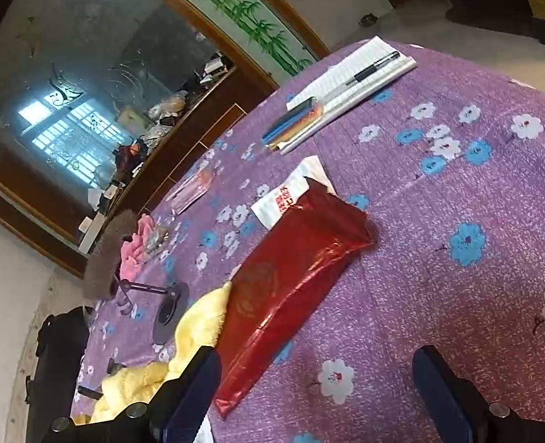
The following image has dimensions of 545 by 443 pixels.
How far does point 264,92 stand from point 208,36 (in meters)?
0.324

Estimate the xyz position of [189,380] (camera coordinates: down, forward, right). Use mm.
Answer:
(51, 88, -30)

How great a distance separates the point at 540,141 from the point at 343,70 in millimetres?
299

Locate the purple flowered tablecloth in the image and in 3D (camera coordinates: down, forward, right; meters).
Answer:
(528, 229), at (-0.002, 0.103, 0.119)

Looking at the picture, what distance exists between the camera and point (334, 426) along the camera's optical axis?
118mm

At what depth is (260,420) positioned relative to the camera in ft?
0.494

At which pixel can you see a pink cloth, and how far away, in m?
(134,243), 0.592 m

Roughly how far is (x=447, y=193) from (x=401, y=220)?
3.3 centimetres

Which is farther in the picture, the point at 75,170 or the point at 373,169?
the point at 75,170

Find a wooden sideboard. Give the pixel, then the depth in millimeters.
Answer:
(156, 170), 1177 millimeters

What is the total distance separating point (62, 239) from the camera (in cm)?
153.3

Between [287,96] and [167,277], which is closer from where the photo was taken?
[167,277]

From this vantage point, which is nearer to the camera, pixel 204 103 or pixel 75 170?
pixel 204 103

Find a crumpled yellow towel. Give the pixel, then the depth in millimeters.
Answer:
[202, 320], 195 millimeters

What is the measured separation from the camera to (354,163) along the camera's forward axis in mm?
241

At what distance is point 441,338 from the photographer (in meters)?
0.109

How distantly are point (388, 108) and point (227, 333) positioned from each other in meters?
0.240

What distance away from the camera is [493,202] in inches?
4.97

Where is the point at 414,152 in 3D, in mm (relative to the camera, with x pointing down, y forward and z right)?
(-53, 195, 100)

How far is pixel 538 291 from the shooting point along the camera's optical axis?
8.5cm

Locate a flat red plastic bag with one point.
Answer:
(292, 268)

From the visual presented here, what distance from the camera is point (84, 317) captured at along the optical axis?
1.291 m
